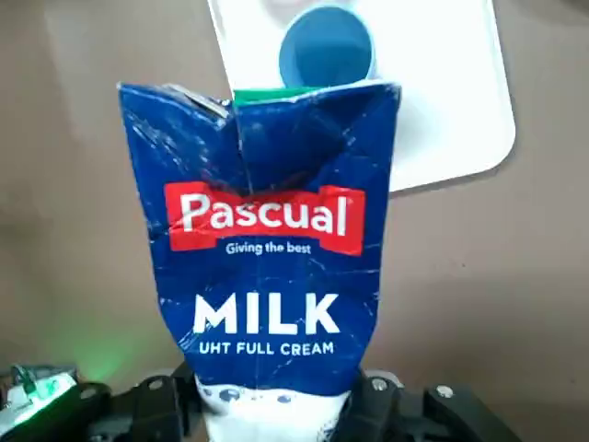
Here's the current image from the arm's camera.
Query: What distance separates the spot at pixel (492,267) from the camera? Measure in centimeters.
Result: 36.2 centimetres.
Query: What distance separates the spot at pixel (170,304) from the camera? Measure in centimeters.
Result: 8.5 centimetres.
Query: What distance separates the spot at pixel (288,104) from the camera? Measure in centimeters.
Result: 6.9 centimetres.
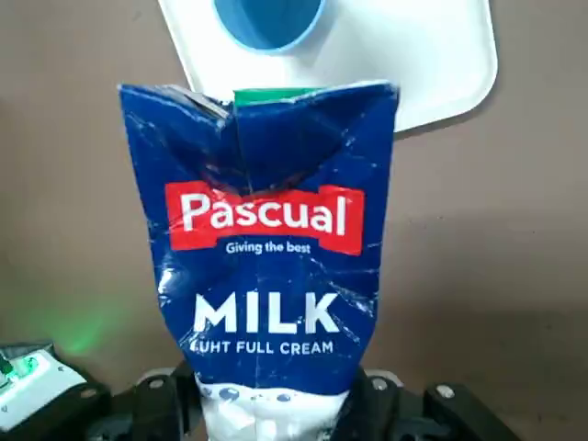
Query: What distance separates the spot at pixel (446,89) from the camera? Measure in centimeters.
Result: 30.2 centimetres.
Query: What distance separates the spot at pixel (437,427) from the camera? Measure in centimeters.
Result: 9.5 centimetres.
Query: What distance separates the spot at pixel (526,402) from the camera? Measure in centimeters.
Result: 38.7 centimetres.
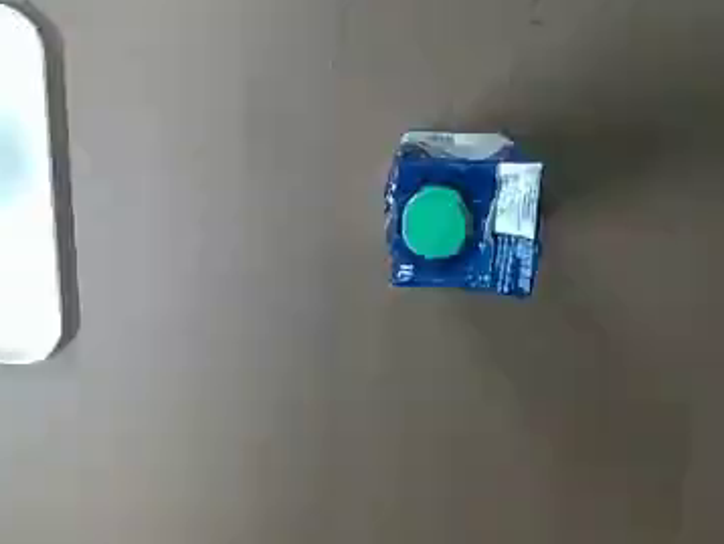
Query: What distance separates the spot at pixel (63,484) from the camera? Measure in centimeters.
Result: 63.5 centimetres.
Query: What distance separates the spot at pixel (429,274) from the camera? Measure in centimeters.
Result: 39.4 centimetres.
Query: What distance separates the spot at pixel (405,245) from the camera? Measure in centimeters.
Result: 39.4 centimetres.
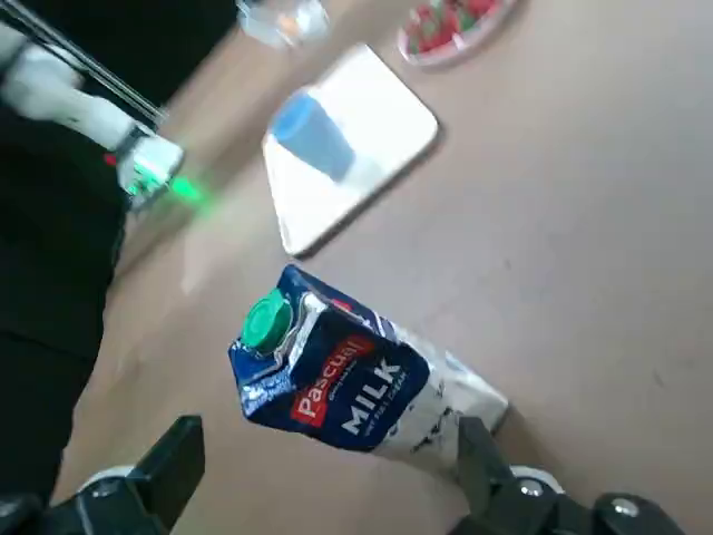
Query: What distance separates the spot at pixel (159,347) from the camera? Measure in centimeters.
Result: 73.5 centimetres.
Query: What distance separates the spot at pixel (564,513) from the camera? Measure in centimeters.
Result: 9.1 centimetres.
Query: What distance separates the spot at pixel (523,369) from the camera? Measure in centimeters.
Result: 32.9 centimetres.
